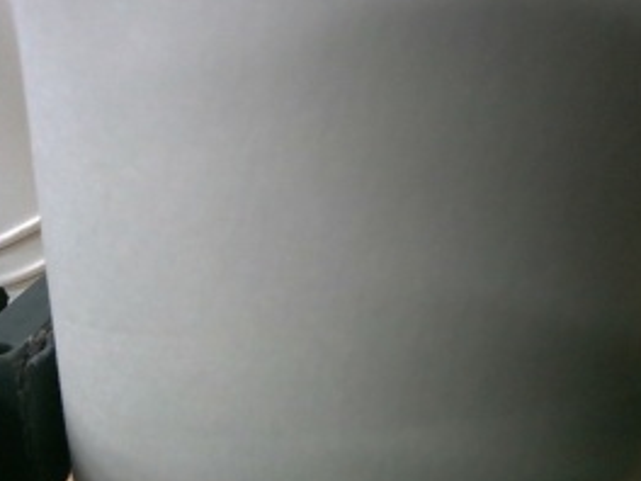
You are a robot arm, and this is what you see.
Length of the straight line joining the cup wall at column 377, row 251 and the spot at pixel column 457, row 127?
roughly 1.2 centimeters

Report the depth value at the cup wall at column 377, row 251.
roughly 4.6 centimeters

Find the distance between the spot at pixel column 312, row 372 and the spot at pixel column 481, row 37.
roughly 3.2 centimeters

